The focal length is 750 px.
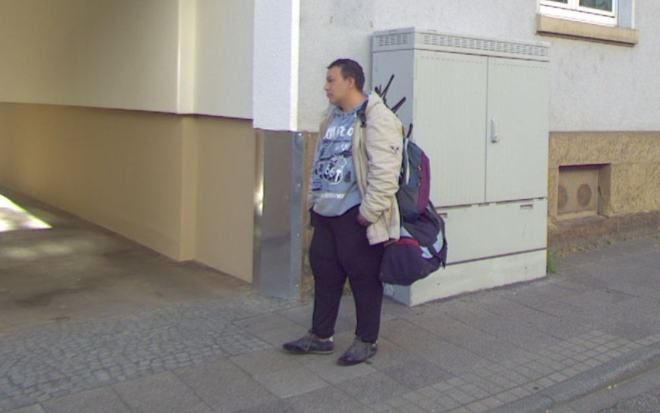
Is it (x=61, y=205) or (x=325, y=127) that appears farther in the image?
(x=61, y=205)

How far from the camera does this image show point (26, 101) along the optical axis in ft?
36.2

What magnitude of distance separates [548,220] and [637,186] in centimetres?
206

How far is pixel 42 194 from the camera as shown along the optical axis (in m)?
10.4

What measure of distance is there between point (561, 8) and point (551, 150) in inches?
53.3

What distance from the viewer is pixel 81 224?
27.4 feet

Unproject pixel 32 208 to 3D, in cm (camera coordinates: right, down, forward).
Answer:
(-329, -1, 941)

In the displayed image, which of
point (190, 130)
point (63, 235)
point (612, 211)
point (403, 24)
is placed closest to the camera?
point (403, 24)

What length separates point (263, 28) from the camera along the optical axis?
537 centimetres

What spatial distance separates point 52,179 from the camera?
32.8 ft

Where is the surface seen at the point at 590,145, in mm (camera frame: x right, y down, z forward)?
(2481, -534, 6879)

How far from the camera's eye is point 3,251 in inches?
278

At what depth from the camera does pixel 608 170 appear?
7.19 metres

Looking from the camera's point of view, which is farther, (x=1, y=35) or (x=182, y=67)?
(x=1, y=35)

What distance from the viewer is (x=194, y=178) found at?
6743 mm

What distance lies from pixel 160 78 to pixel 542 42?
10.9ft

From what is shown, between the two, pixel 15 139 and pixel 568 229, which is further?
pixel 15 139

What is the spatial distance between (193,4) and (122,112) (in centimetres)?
181

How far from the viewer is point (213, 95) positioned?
624 centimetres

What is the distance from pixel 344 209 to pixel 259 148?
1.65m

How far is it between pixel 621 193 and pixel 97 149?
5.52 meters

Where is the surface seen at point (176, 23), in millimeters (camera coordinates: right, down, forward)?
(-1236, -1462, 6445)

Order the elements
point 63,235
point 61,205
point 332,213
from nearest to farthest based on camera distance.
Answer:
point 332,213
point 63,235
point 61,205
